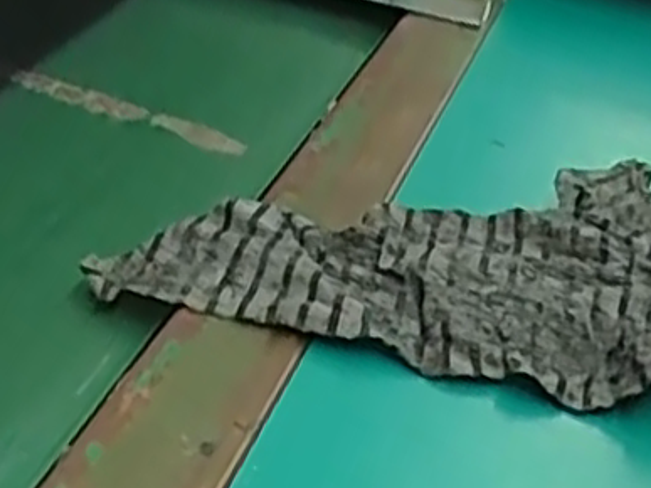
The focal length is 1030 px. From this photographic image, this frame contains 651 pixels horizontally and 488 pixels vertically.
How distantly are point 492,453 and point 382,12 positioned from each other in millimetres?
325

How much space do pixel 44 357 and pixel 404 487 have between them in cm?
13.7

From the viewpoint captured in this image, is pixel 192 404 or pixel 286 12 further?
pixel 286 12

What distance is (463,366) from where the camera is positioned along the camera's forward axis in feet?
1.174

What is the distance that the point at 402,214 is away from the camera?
1.331ft

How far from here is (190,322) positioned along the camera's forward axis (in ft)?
1.206

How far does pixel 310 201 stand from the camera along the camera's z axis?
43.3cm

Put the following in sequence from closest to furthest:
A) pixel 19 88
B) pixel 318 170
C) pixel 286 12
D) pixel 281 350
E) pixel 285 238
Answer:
pixel 281 350, pixel 285 238, pixel 318 170, pixel 19 88, pixel 286 12

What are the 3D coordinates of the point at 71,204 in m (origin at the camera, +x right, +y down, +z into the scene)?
(-0.105, -0.017, 0.433)

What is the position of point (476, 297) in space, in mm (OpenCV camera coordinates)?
(55, 19, 377)

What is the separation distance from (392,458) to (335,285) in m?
0.075

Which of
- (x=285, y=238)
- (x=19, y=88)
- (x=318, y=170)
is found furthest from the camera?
(x=19, y=88)

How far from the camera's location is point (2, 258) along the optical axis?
1.332 ft

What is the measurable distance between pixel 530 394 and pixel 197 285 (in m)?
0.125

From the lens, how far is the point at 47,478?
311mm

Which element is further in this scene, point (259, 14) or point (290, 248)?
point (259, 14)

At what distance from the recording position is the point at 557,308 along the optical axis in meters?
0.370

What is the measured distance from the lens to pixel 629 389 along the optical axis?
34.9 cm

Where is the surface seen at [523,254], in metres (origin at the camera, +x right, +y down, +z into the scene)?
(0.077, 0.004, 0.399)

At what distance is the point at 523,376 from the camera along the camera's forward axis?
35.3 cm

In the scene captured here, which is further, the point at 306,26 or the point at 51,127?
the point at 306,26

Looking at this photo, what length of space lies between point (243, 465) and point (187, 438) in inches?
0.79

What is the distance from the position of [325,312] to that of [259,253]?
0.133ft
